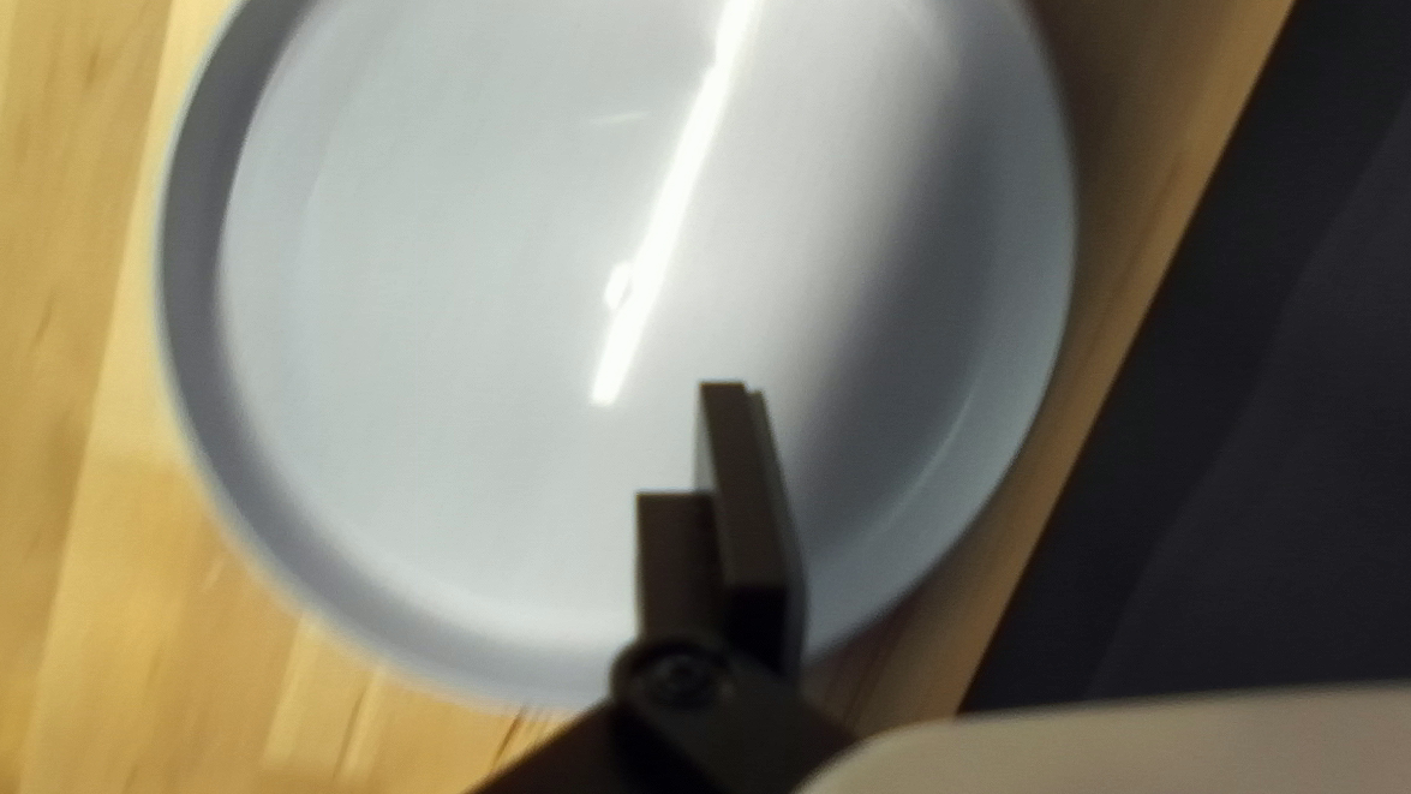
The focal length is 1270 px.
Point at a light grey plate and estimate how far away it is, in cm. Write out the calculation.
Pixel: (625, 144)
Opposite edges: (160, 260), (1071, 260)
Size in pixels = 1071 - 160 = 911 px
Real size: about 24.3 cm
Distance from the camera = focal length * real size / size in pixels = 1270 * 24.3 / 911 = 33.9 cm
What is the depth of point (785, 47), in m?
0.336
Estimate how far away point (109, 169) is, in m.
0.328
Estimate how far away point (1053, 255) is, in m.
0.352
